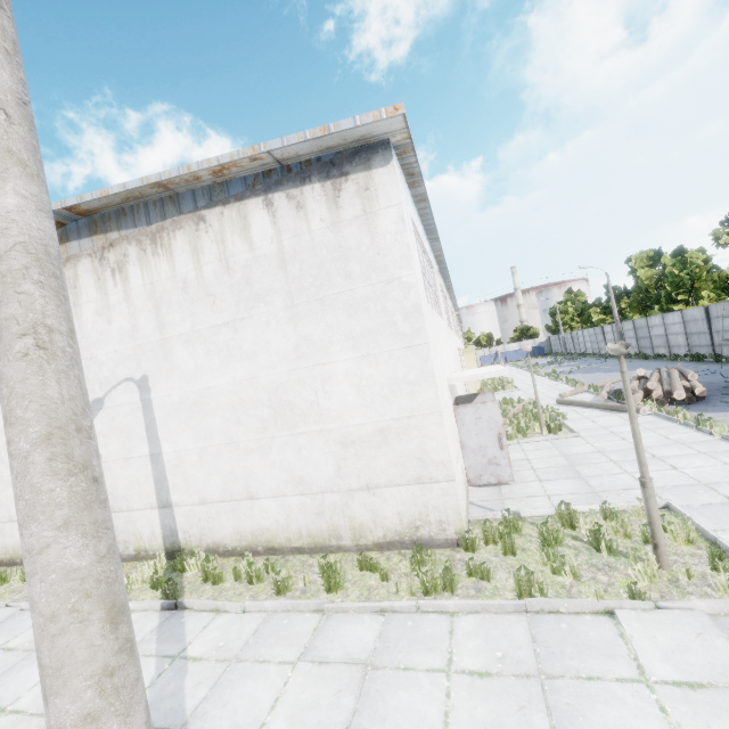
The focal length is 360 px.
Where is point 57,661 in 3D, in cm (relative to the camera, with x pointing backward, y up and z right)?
(-203, -166, -171)

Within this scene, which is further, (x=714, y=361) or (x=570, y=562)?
(x=714, y=361)

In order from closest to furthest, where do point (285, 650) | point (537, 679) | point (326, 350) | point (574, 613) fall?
1. point (537, 679)
2. point (574, 613)
3. point (285, 650)
4. point (326, 350)

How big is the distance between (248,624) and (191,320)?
6203 mm

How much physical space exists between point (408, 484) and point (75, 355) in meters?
6.06

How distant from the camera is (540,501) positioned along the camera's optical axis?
8250 millimetres

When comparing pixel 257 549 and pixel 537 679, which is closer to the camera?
pixel 537 679

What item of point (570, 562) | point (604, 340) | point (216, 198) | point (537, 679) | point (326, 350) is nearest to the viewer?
point (537, 679)

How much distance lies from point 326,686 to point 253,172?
8.94 metres

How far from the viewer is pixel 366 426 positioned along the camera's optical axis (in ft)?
24.2

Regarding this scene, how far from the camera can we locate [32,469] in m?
2.08

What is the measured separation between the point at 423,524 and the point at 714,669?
4190 millimetres

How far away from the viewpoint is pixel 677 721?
3.30 meters

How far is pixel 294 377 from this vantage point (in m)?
7.79

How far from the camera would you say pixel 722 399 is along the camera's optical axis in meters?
14.1

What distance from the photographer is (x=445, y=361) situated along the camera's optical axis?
10.5m

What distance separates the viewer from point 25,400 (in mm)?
2098

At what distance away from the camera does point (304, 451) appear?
7.78m

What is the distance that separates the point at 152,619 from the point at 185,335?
18.4 feet

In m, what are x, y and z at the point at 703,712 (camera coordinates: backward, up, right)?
(-3.33, -3.18, 3.10)

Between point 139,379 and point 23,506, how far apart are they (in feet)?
25.5

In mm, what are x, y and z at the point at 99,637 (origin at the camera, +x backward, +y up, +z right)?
(-2150, -1609, -1562)

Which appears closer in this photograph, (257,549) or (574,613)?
(574,613)
